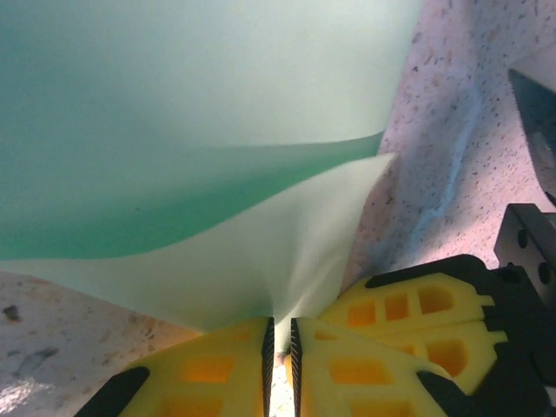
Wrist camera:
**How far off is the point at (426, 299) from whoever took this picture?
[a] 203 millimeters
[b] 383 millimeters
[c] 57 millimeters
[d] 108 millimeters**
[d] 108 millimeters

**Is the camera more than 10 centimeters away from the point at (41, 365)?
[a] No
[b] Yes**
[a] No

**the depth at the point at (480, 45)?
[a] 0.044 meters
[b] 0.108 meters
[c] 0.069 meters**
[b] 0.108 meters

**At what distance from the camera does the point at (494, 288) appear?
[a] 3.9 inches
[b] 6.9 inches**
[a] 3.9 inches

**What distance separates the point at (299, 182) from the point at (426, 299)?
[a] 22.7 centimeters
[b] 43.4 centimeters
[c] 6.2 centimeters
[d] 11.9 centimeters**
[c] 6.2 centimeters

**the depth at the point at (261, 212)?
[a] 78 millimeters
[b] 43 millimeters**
[a] 78 millimeters

